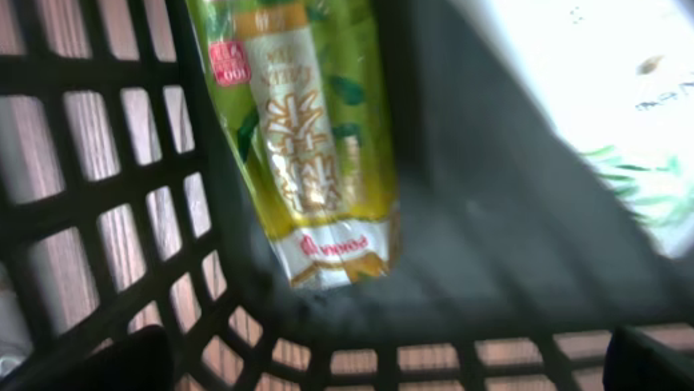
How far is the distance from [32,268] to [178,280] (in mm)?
60

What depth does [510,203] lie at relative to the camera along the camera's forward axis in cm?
19.3

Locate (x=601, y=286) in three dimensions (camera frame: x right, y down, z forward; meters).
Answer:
(0.121, 0.043, 0.197)

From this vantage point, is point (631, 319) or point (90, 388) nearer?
point (90, 388)

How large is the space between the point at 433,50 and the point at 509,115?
43mm

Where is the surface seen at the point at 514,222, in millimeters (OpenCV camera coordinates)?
(77, 12, 194)

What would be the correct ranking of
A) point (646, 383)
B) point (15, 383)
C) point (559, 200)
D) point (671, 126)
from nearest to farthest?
point (646, 383)
point (15, 383)
point (671, 126)
point (559, 200)

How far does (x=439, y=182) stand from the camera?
0.637 ft

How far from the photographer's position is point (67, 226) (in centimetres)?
12.3

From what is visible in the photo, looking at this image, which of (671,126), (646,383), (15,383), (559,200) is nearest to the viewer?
(646,383)

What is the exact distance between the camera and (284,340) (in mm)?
207

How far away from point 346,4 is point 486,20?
5.1 centimetres

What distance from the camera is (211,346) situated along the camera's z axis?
0.177m

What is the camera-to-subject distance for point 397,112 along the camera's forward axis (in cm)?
18.8

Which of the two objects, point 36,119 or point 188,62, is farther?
point 188,62

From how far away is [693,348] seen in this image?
0.172m

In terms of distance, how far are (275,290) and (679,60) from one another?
192 mm

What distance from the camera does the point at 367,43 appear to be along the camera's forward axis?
0.534 feet

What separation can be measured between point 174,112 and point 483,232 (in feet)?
0.464

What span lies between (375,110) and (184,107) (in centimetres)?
7.8

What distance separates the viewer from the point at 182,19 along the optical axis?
176 mm

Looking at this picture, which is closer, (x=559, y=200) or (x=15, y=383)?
(x=15, y=383)

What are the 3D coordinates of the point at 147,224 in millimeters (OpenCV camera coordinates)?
(-68, 10, 155)
